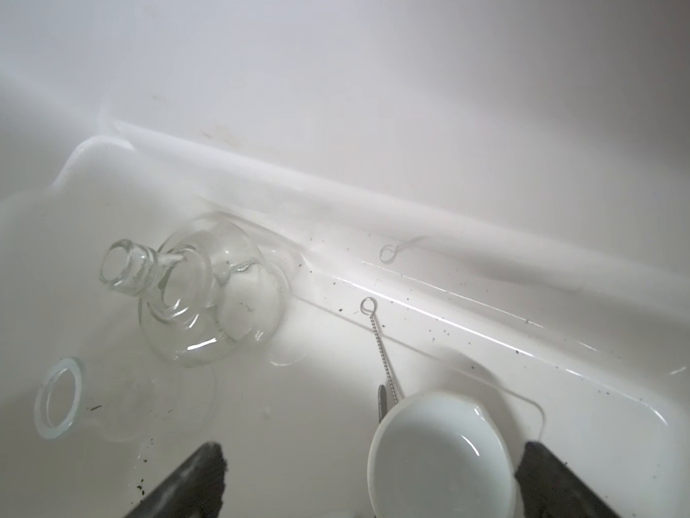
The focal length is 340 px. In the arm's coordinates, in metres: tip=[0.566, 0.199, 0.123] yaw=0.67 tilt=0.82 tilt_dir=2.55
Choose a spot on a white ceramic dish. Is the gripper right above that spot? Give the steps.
White ceramic dish: pixel (440, 468)
Going straight down, the gripper lands at: (419, 432)
Offset right in the image: about 0.008 m
Offset up in the image: about -0.015 m
Image right, in the arm's axes = (cos(yaw), sin(yaw)) = (cos(0.67), sin(0.67)) = (0.784, 0.621)
Image up, in the arm's axes = (-sin(yaw), cos(yaw)) = (-0.621, 0.784)
Move = offset right * image right + offset up * image up = 0.008 * (0.784, 0.621) + (-0.015) * (-0.621, 0.784) = (0.016, -0.007) m
Target = tip + move = (0.566, 0.199) + (0.016, -0.007) = (0.582, 0.192) m
Length of the move = sqrt(0.016^2 + (-0.007)^2) = 0.017 m
Lined up (within 0.02 m)? 0.017 < 0.02, so yes
